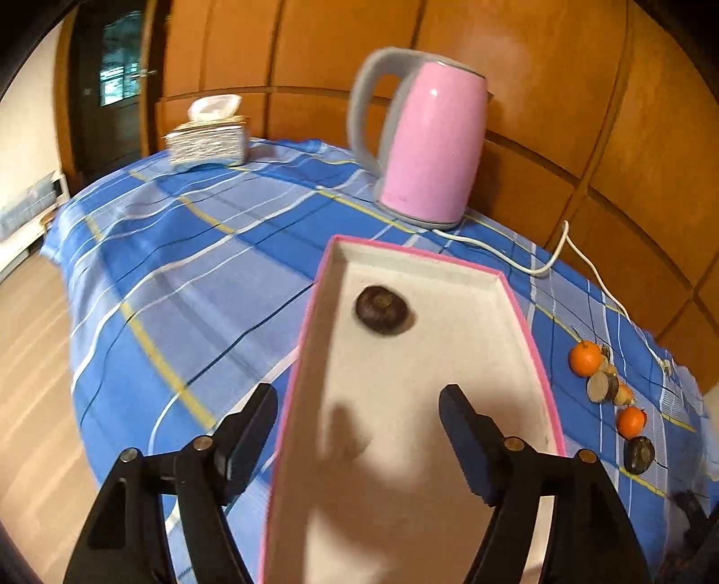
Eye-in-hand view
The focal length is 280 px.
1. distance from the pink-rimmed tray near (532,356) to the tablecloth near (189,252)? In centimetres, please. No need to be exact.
It comes to 37 centimetres.
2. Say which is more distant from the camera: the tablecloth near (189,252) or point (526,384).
Looks like the tablecloth near (189,252).
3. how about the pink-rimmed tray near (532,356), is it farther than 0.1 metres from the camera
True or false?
True
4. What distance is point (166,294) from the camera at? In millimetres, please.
I'd estimate 217 millimetres.
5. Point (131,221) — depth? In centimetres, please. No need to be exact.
Estimated at 29 centimetres.
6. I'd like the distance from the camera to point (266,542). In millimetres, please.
92 millimetres.
